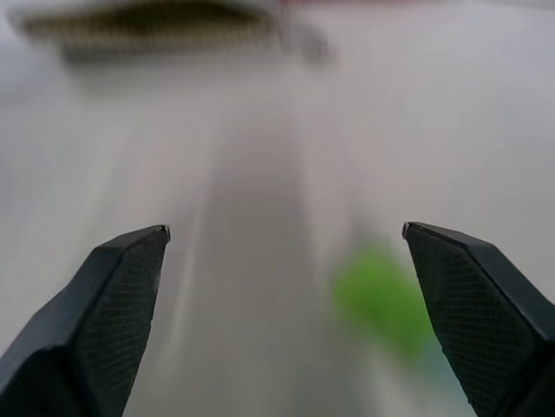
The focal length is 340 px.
Range to pixel column 136, row 281, in millimeters?
Pixel column 136, row 281 sits about 76 millimetres away.
Range to pixel column 337, row 218, in millimeters?
Pixel column 337, row 218 sits about 151 millimetres away.
Range to pixel column 489, row 329, in millimeters?
Pixel column 489, row 329 sits about 64 millimetres away.
Range to pixel column 147, row 265, in millimeters?
Pixel column 147, row 265 sits about 84 millimetres away.
Range to pixel column 83, row 281, in millimeters?
Pixel column 83, row 281 sits about 64 millimetres away.
